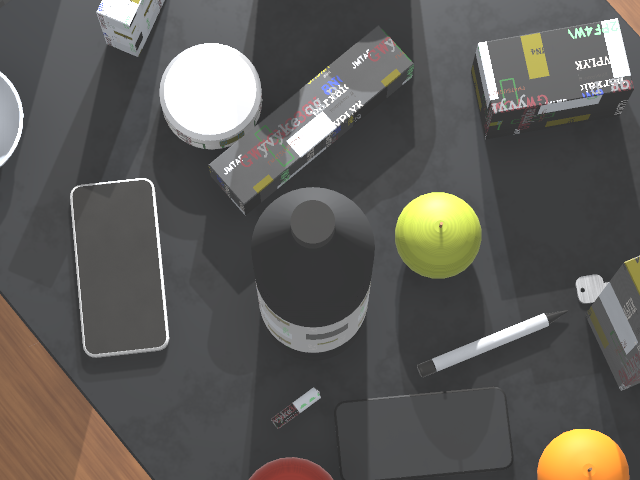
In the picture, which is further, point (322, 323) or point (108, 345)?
point (108, 345)

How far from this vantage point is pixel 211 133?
1577 mm

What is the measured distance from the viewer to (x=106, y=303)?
1.57 meters

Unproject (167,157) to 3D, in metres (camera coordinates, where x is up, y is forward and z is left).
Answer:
(0.070, 1.609, 0.129)

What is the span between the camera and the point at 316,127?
1.58 m

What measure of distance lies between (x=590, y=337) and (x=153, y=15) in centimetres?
45.7

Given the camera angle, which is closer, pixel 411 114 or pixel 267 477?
pixel 267 477

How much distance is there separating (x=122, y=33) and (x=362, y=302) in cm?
32.8

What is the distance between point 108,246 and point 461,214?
0.29 m

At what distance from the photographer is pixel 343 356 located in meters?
1.57

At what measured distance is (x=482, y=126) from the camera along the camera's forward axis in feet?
5.29

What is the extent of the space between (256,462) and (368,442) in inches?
3.65

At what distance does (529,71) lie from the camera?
154.6 cm

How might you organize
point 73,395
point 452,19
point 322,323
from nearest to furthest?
1. point 322,323
2. point 452,19
3. point 73,395

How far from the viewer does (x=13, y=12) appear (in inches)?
64.46

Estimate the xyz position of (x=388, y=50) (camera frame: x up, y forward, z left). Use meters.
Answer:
(0.158, 1.591, -0.057)

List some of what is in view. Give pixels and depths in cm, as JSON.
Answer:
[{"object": "bottle", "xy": [313, 271], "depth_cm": 131.4}, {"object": "box", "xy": [311, 120], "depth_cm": 157.7}]

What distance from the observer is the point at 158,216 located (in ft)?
5.24
